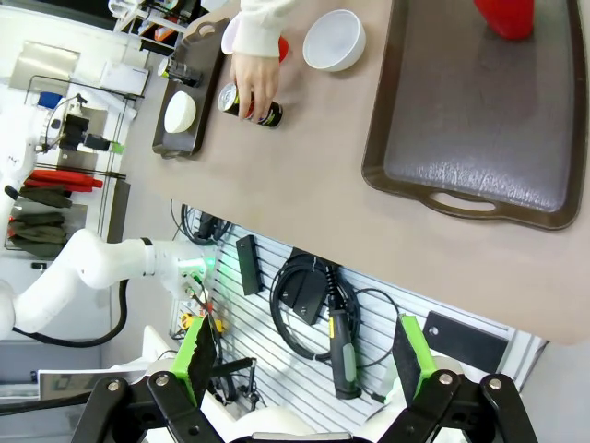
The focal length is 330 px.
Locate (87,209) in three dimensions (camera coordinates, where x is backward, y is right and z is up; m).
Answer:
(-3.596, -2.651, 0.236)

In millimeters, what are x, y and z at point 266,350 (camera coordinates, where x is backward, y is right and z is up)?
(-802, -82, -304)

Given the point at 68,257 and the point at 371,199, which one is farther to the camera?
the point at 68,257

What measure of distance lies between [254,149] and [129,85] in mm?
3461

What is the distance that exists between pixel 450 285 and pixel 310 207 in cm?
25.7

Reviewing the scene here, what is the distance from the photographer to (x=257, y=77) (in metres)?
0.505

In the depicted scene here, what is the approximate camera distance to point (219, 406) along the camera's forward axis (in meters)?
0.852

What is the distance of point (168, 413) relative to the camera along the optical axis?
81 millimetres

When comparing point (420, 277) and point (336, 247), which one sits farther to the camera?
point (336, 247)

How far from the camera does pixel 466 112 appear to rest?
373 millimetres

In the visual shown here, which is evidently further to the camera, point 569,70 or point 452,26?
point 452,26

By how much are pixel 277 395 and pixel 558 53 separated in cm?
88.1

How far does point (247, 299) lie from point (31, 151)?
666 mm

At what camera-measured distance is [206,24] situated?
798 millimetres

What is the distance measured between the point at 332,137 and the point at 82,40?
12.810ft

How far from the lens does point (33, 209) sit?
119.87 inches

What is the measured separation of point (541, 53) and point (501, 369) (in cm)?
46.2

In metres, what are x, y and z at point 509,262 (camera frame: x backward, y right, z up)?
(-0.335, 0.243, -0.039)

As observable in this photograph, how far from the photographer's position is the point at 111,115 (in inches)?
133.04

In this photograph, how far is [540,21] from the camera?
11.52 inches

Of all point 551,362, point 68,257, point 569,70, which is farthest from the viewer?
point 551,362

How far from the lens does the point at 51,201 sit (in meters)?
3.094

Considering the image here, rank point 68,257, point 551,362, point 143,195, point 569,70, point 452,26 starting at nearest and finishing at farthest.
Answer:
point 569,70 → point 452,26 → point 68,257 → point 551,362 → point 143,195
